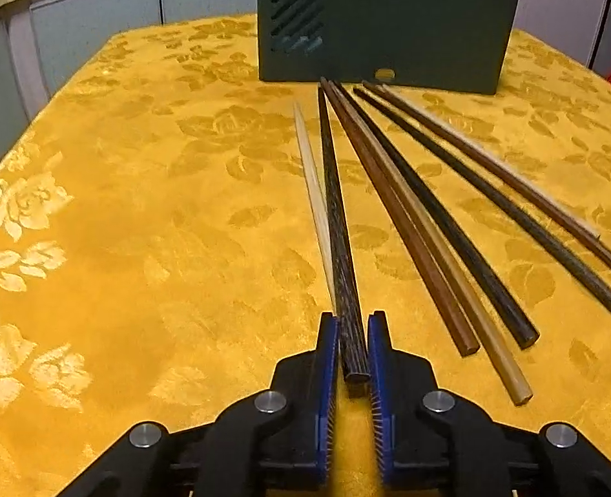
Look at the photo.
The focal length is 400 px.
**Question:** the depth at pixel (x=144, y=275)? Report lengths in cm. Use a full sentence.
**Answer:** Relative to the camera, pixel (x=144, y=275) sits at a depth of 16.5 cm.

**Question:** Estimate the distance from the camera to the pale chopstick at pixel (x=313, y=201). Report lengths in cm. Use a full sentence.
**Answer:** The camera is separated from the pale chopstick at pixel (x=313, y=201) by 19.9 cm.

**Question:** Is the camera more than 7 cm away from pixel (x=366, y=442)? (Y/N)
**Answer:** Y

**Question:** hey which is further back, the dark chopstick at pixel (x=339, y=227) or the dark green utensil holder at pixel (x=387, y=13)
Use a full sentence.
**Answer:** In terms of distance to the camera, between the dark chopstick at pixel (x=339, y=227) and the dark green utensil holder at pixel (x=387, y=13) the larger belongs to the dark green utensil holder.

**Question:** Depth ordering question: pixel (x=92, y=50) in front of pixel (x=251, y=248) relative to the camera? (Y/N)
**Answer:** N

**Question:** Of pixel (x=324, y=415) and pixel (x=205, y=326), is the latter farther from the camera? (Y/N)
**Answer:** Y

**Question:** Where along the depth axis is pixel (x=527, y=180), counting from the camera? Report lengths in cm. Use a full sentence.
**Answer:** The camera is separated from pixel (x=527, y=180) by 20.7 cm.

